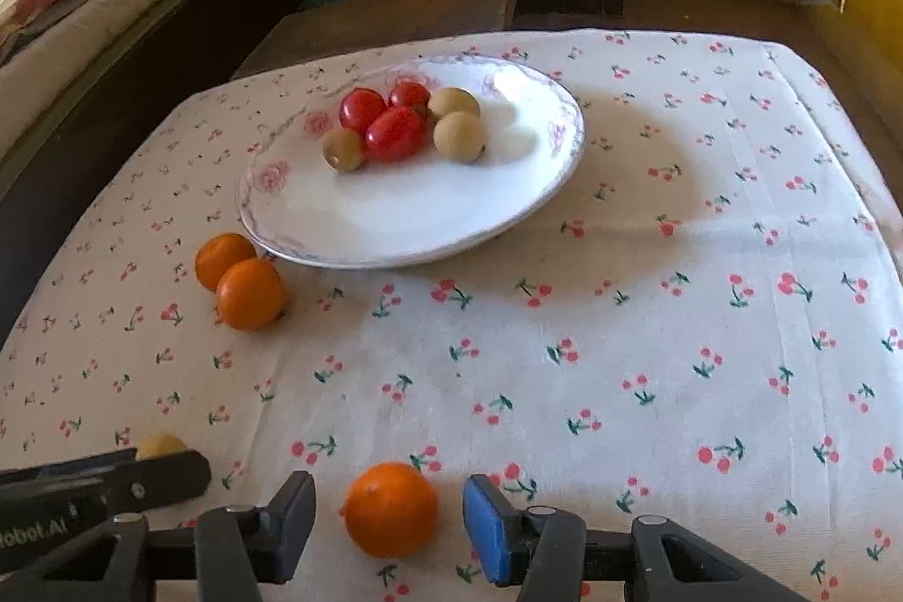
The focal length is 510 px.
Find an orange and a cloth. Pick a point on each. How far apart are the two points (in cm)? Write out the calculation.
Orange: at (388, 510), depth ≈ 13.2 cm
Cloth: at (697, 340), depth ≈ 17.6 cm
Difference in the image plane ≈ 13.2 cm
Depth difference = 17.6 − 13.2 = 4.4 cm
Total distance = √(difference in the image plane² + depth difference²) = √(13.2² + 4.4²) = 13.9 cm
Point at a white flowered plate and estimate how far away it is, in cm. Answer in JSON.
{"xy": [426, 207], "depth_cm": 24.7}
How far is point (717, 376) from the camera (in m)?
0.167
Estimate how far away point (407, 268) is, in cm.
23.4
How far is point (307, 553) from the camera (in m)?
0.181
